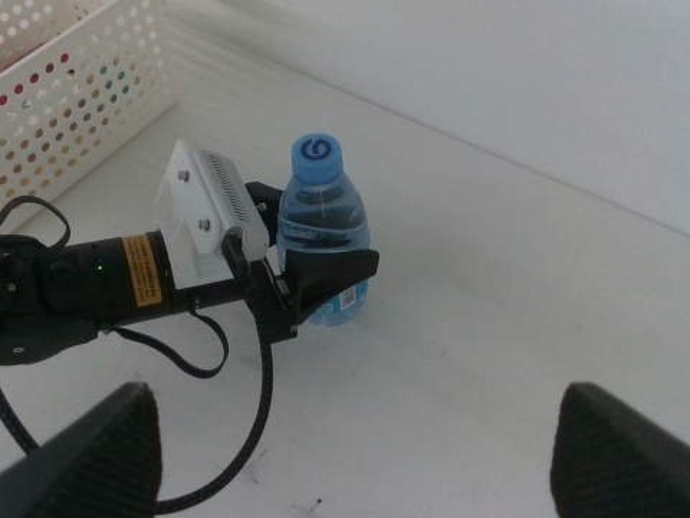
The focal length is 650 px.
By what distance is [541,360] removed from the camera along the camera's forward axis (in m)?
0.506

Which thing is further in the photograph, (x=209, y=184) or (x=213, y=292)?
(x=213, y=292)

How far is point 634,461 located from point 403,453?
1.252ft

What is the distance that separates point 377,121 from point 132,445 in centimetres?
58.3

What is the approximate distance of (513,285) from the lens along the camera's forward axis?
54.7cm

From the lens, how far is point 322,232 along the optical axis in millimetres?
408

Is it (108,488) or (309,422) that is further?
(309,422)

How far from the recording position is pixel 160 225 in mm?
384

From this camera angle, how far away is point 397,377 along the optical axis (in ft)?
1.621

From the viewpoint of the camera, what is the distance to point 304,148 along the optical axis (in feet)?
1.266

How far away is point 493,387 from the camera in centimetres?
49.1

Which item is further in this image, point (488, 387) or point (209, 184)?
point (488, 387)

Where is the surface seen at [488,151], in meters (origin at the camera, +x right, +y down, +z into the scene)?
(0.138, -0.104, 0.637)

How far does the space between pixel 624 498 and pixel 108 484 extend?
2.93 inches

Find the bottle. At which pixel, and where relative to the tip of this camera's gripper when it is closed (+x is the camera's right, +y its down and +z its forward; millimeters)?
[325,216], offset (-14, -58, 282)

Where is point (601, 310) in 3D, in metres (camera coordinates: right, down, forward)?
(0.207, 0.041, 0.535)

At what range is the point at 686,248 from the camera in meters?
0.572

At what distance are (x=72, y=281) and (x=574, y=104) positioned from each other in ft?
1.351
